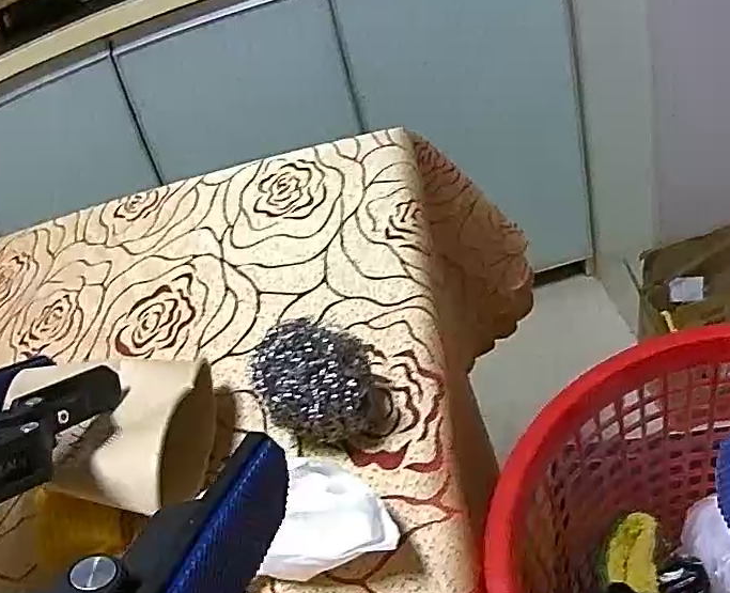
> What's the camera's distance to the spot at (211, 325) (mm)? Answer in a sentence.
The camera is separated from the spot at (211, 325) by 365mm.
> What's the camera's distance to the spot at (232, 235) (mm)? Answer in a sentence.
The camera is separated from the spot at (232, 235) by 441mm.
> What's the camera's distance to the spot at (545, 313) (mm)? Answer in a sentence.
The camera is separated from the spot at (545, 313) by 1296mm.
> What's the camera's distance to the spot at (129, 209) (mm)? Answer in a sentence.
The camera is separated from the spot at (129, 209) by 516mm.
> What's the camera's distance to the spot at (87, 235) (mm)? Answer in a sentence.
The camera is separated from the spot at (87, 235) by 508mm.
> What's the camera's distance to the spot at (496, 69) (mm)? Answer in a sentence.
The camera is separated from the spot at (496, 69) by 1035mm.
